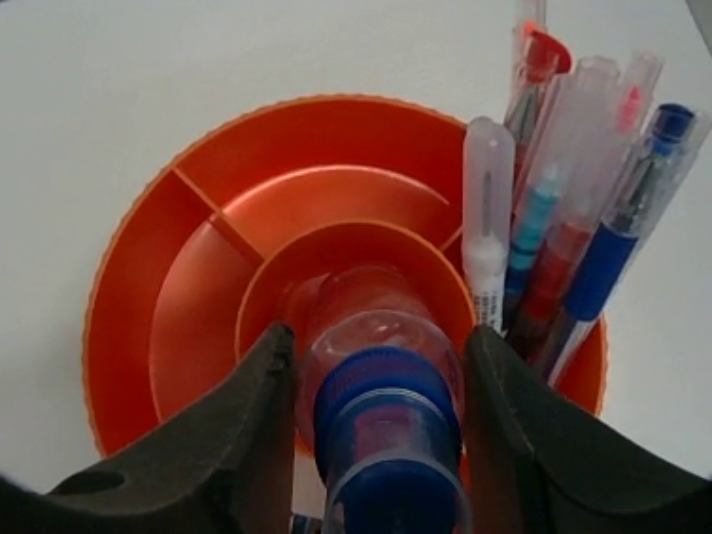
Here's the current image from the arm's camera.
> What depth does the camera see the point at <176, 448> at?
The camera is 8.8 centimetres from the point at <176, 448>.
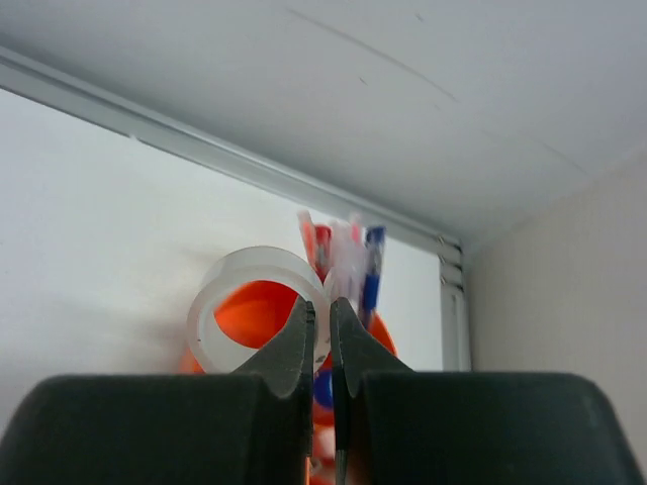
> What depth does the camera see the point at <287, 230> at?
The camera is 40.2 centimetres from the point at <287, 230>.
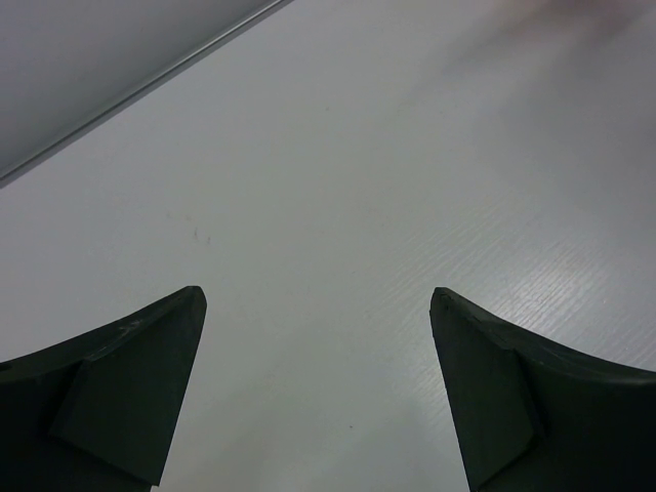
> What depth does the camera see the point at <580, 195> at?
The camera is 31.6 centimetres from the point at <580, 195>.
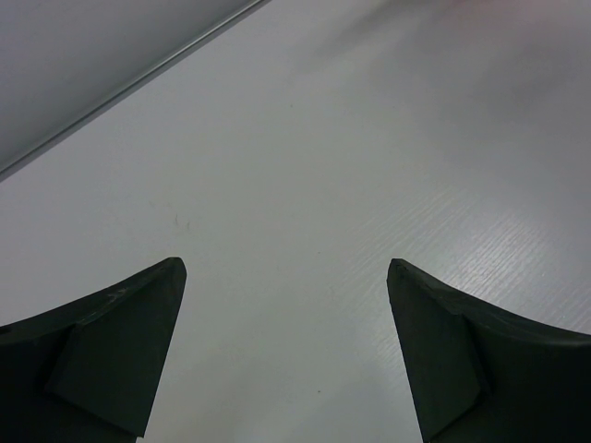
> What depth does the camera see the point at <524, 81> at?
The camera is 36.3 centimetres from the point at <524, 81>.
